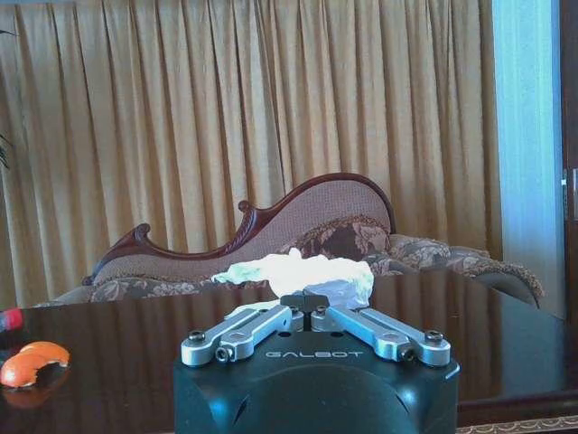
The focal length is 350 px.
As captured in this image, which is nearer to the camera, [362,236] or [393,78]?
[362,236]

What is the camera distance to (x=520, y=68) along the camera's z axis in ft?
6.07

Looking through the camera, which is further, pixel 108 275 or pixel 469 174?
pixel 469 174

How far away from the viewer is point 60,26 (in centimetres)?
227.6

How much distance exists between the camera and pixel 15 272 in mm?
2322

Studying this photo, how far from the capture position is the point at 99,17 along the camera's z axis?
2.29 m

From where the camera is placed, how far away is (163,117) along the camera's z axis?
235.4 centimetres

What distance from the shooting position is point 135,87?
2.33 meters

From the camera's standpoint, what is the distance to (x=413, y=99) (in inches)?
96.74

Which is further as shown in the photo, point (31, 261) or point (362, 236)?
point (31, 261)

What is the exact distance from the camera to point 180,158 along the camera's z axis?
2379 mm

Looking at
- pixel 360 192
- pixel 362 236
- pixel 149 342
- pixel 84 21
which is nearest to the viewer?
pixel 149 342

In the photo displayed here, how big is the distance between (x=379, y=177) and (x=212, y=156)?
1.15m

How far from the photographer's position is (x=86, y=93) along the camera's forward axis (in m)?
2.32

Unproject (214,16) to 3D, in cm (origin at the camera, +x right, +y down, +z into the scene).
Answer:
(-47.4, -134.3, 232.7)

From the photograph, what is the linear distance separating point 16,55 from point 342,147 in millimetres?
2222

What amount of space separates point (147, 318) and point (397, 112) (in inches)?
90.36

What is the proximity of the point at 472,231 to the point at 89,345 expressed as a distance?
8.482 ft

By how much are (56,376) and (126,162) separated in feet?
7.13

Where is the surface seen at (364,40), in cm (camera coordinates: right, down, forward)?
(54.1, -123.0, 241.7)

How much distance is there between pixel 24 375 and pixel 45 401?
59 millimetres

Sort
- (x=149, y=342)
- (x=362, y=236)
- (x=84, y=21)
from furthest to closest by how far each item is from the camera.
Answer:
(x=84, y=21) > (x=362, y=236) > (x=149, y=342)

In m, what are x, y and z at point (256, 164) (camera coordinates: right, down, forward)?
(-0.200, -0.368, 2.373)
